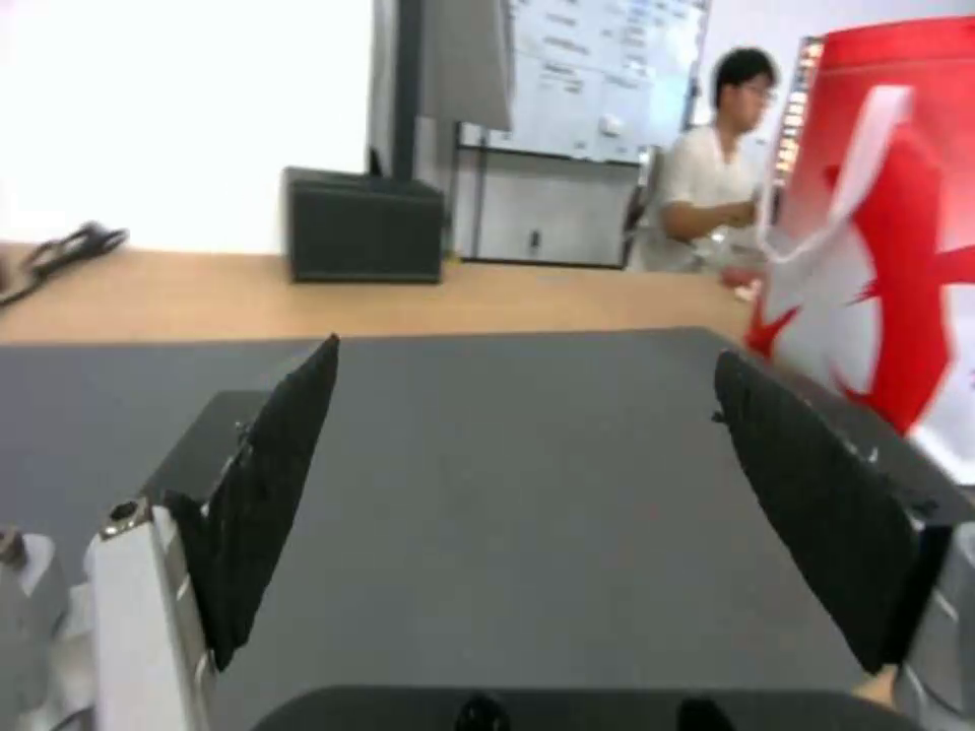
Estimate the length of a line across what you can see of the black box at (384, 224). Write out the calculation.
True span ≈ 19.7 cm
Opposite edges: (284, 224), (441, 225)
Span in the image = sqrt((441 - 284)^2 + (225 - 224)^2) = 157 px
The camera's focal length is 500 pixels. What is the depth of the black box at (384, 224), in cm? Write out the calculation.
Distance = focal length * true span / span in the image = 500 * 19.7 / 157 = 62.7 cm
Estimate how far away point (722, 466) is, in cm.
40.8
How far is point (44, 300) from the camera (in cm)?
47.8
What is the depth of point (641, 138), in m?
3.34
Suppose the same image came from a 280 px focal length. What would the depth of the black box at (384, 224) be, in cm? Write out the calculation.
Distance = focal length * true span / span in the image = 280 * 19.7 / 157 = 35.1 cm
